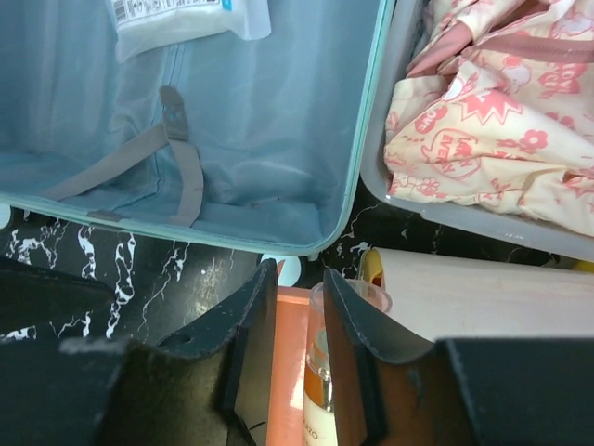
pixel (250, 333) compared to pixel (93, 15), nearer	pixel (250, 333)
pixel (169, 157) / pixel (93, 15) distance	19cm
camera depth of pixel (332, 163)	38cm
